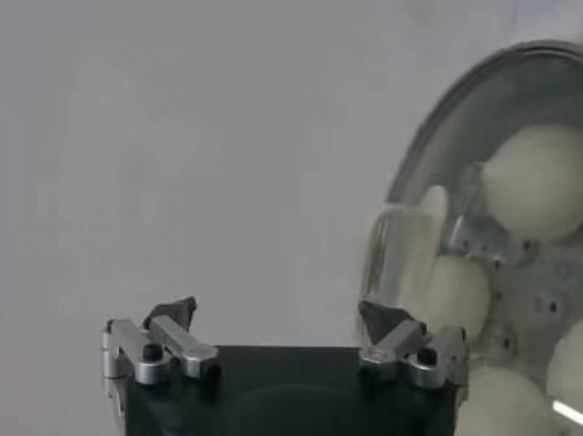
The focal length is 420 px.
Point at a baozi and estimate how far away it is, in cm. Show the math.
Pixel: (545, 180)
Edge pixels: (543, 125), (543, 240)
Size in the image = 240 - 125 = 115 px
Actual size ≈ 8.4 cm
Distance from the camera = focal length × actual size / size in the image = 420 × 8.4 / 115 = 30.7 cm
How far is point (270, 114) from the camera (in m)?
0.571
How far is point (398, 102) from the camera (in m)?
0.582
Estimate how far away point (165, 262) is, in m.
0.574
